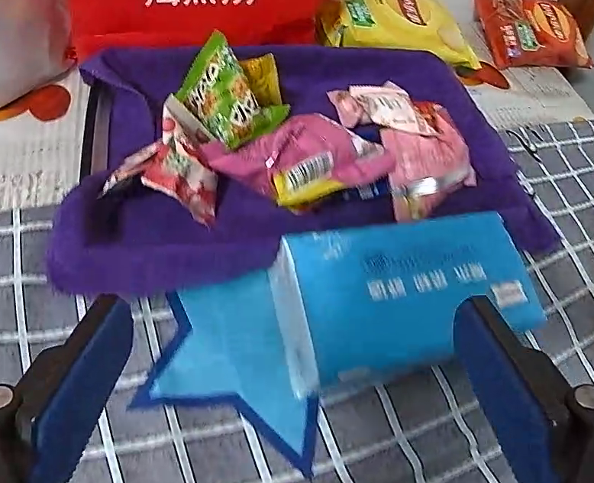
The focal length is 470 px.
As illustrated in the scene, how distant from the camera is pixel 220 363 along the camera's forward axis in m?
0.28

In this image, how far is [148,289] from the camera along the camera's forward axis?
28.0 cm

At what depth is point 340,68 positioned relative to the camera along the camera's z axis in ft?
1.40

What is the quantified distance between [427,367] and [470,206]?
0.473 ft

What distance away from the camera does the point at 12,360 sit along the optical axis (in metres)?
0.25

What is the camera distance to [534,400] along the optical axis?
76 mm

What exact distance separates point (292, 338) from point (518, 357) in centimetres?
19.3

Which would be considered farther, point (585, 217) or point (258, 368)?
point (585, 217)

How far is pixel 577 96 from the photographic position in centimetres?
53.5

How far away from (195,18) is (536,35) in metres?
0.45

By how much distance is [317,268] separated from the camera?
0.852 ft

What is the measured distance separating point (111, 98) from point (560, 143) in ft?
1.49

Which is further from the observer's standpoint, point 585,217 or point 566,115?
point 566,115

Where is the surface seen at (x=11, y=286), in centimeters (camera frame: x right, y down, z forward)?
(-18.7, 3.6, 26.8)

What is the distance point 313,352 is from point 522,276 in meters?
0.15

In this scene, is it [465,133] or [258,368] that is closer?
[258,368]

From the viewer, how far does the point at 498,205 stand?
359mm

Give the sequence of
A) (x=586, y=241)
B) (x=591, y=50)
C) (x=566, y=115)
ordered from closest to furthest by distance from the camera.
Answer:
1. (x=586, y=241)
2. (x=566, y=115)
3. (x=591, y=50)

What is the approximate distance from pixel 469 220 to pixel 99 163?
0.27 metres

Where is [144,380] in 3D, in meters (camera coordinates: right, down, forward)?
(-0.090, 0.085, 0.263)

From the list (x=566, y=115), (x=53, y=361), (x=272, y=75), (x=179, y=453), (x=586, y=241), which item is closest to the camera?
(x=53, y=361)

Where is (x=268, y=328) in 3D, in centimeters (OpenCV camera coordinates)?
(-1.8, 5.5, 29.6)

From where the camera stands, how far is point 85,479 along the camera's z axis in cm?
22.4
